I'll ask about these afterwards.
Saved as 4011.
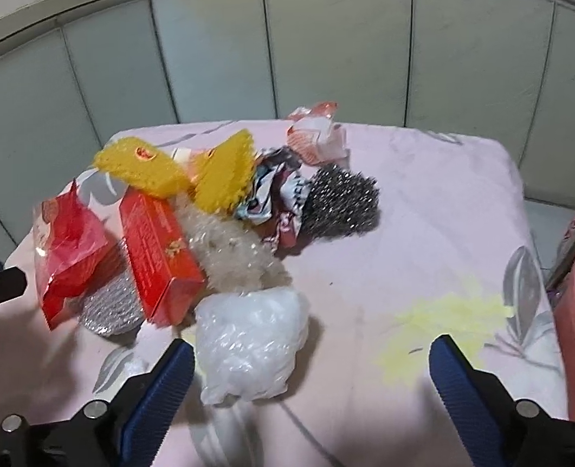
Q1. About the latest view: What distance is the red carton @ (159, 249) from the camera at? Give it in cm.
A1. Approximately 20.3 cm

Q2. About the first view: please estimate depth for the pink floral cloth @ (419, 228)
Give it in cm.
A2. Approximately 25.4 cm

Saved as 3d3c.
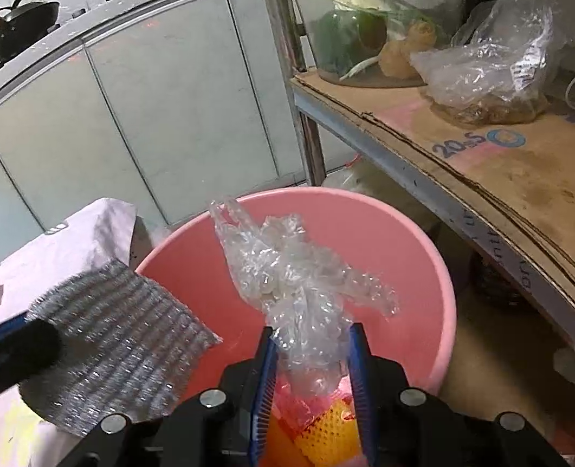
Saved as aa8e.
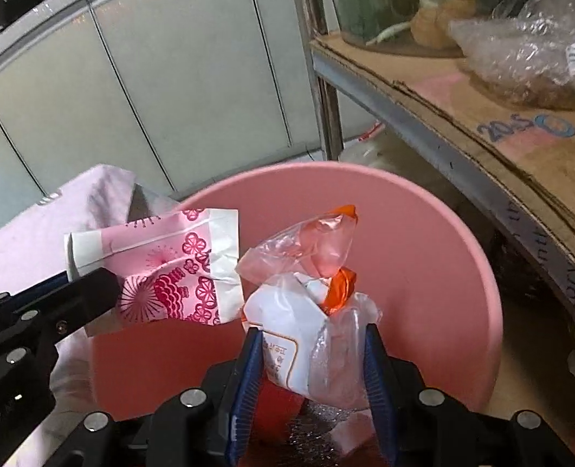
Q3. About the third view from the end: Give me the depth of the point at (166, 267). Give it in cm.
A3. Approximately 19.1 cm

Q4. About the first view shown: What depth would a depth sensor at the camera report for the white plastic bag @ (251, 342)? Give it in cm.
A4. Approximately 16.0 cm

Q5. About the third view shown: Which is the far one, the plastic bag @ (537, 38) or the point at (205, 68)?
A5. The point at (205, 68)

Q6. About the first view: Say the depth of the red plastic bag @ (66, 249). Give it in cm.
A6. Approximately 22.5 cm

